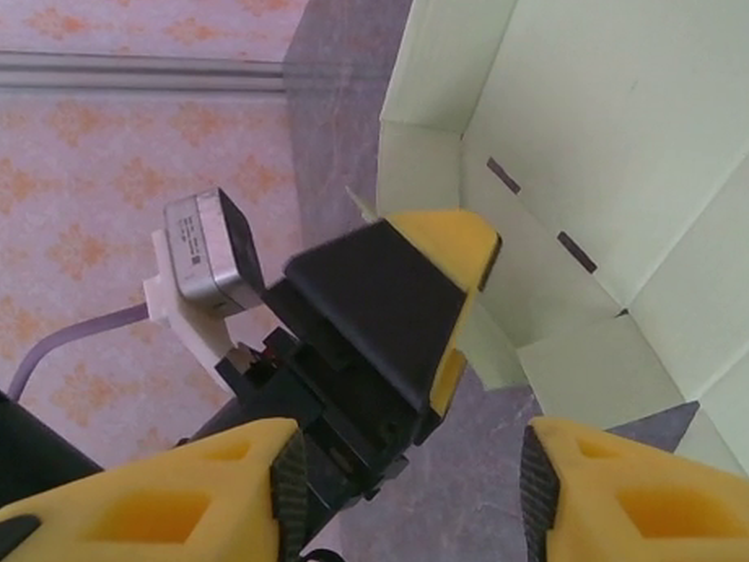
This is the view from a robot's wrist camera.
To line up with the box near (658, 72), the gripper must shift right.
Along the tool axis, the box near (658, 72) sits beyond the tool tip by 141mm.
